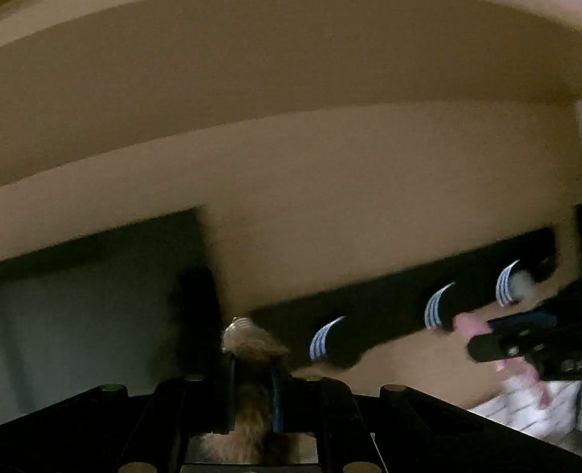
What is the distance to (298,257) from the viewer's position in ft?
1.186

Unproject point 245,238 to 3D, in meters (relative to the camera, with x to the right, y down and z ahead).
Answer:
(-0.041, 0.002, 0.351)

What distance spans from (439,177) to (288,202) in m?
0.179

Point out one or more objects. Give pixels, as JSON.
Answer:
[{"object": "beige shelf", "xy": [248, 51]}, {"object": "pink comb", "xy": [465, 325]}]

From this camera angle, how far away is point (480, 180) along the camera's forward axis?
0.421 metres

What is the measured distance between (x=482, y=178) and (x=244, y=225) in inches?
11.51

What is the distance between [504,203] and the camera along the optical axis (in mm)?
428

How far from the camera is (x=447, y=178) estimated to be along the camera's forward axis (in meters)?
0.409

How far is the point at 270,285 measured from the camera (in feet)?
1.157

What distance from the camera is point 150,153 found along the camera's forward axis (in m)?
0.334

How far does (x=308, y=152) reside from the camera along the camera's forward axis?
14.61 inches

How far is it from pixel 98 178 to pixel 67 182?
3.2 centimetres

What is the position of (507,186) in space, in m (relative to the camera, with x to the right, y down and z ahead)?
(0.279, -0.069, 0.432)

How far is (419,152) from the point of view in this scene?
1.321 feet
